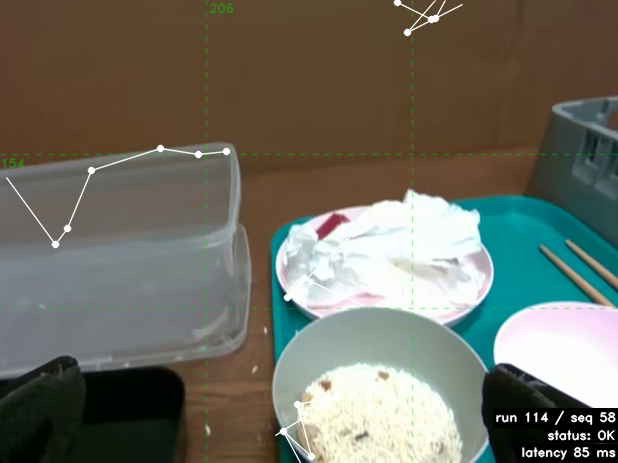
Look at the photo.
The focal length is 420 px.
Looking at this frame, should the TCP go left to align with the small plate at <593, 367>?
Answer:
No
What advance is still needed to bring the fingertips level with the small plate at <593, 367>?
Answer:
0.131 meters
